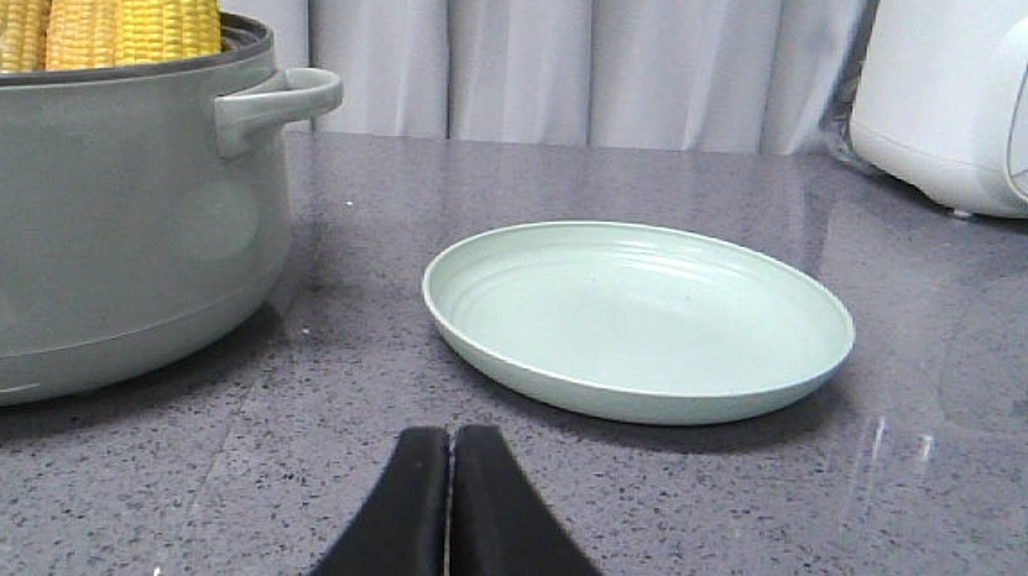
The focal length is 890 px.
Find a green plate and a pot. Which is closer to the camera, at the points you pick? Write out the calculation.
Green plate: at (640, 324), depth: about 44.4 cm
Pot: at (86, 222), depth: about 31.8 cm
Depths: 31.8 < 44.4
Answer: pot
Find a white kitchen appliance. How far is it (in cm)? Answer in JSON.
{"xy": [939, 120], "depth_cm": 63.3}
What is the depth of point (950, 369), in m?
0.43
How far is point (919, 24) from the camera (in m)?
0.65
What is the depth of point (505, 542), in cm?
8.7
